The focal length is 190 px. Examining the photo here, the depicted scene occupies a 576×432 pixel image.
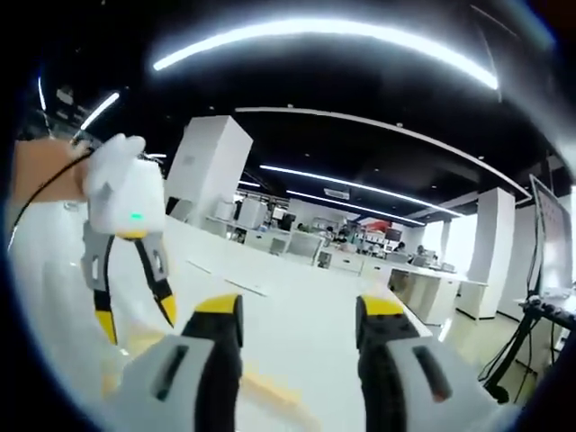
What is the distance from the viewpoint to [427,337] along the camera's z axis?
0.054 m

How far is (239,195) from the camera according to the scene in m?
5.042

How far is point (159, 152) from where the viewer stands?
140.86 inches

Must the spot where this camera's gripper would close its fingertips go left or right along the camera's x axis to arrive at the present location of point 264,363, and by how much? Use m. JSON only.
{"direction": "left", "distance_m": 0.056}

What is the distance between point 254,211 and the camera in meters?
2.698

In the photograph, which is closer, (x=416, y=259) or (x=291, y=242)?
(x=291, y=242)

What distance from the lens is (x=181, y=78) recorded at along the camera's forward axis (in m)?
2.130

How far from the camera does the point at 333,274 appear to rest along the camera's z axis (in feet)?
2.987

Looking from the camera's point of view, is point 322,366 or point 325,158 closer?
point 322,366

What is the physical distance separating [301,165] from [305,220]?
4.616 ft

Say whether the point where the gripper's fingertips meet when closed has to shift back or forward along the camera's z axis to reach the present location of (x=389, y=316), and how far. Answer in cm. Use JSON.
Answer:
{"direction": "back", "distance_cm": 5.0}

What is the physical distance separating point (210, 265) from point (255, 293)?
0.652ft

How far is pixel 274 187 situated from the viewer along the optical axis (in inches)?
195.02

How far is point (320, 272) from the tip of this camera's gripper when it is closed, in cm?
81.7

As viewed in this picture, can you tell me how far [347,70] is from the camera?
1.755m

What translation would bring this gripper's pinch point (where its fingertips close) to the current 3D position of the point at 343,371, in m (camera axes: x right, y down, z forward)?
(0.053, 0.165, 0.068)

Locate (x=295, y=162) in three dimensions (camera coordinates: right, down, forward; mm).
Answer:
(-65, -1342, 4618)

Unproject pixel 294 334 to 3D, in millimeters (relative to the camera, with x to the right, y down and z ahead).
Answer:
(-6, 209, 287)

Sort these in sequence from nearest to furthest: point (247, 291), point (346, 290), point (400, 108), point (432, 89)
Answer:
1. point (247, 291)
2. point (346, 290)
3. point (432, 89)
4. point (400, 108)

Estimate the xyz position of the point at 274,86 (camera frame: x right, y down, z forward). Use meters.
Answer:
(-0.360, -1.925, 2.331)

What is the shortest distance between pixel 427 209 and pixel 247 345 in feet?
18.597

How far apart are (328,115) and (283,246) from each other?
200.5 cm

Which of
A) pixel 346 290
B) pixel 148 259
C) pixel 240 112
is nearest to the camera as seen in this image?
pixel 148 259

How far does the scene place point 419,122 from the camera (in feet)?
7.037

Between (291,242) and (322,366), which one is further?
(291,242)

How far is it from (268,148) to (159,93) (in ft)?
9.646

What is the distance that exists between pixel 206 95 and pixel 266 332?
3733mm
